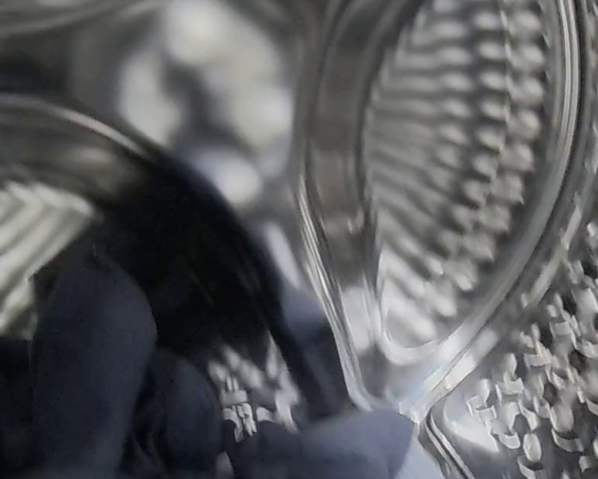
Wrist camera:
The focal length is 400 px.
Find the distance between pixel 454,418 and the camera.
9.8 in
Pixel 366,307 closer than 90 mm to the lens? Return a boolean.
false
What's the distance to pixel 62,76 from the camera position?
6.0 in
